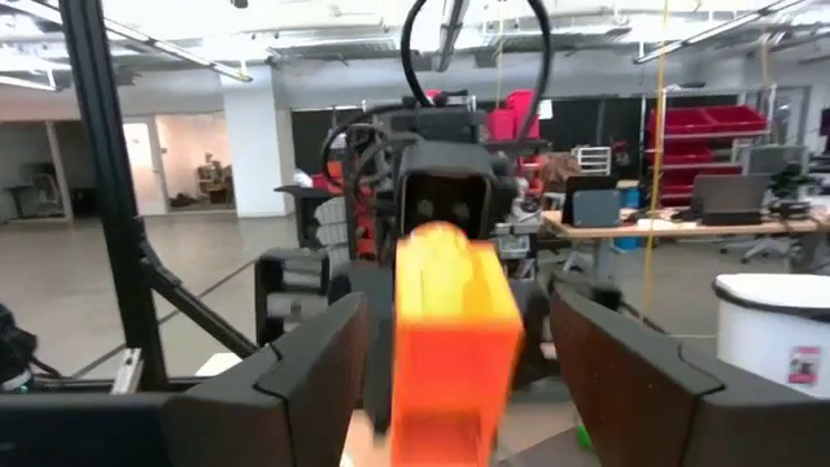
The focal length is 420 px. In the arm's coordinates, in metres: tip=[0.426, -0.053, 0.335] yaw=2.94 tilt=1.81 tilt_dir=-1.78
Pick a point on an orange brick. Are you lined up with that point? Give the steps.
Orange brick: pixel (446, 344)
Going straight down, the gripper lands at: (458, 321)
Offset right in the picture ≈ -0.003 m
Offset up in the picture ≈ -0.001 m
Picture right, in the arm's axes = (cos(yaw), sin(yaw)) = (cos(2.94), sin(2.94)) = (-0.980, 0.200)
Picture up, in the arm's axes = (-sin(yaw), cos(yaw)) = (-0.200, -0.980)
Move = offset right × picture right + offset up × picture up = -0.003 × (-0.980, 0.200) + (-0.001) × (-0.200, -0.980) = (0.003, 0.000) m
Goal = tip + move = (0.426, -0.053) + (0.003, 0.000) = (0.429, -0.053) m
Distance to move = √(0.003² + 0.000²) = 0.003 m
Lined up (within 0.02 m)? 0.003 < 0.02, so yes
